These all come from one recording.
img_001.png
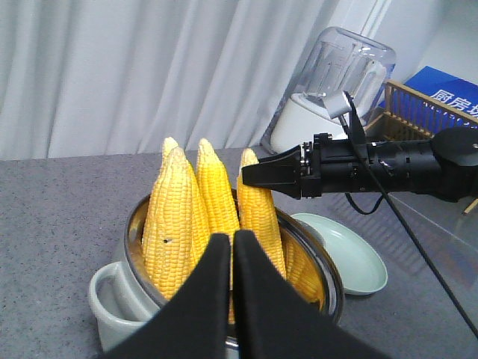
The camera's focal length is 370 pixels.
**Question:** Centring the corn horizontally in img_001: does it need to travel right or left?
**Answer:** Right.

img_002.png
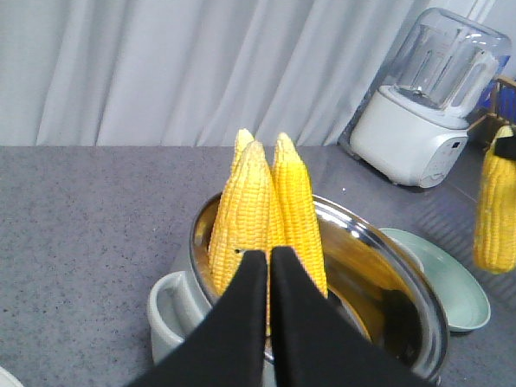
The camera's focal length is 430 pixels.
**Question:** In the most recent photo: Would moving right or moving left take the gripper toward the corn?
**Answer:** Right.

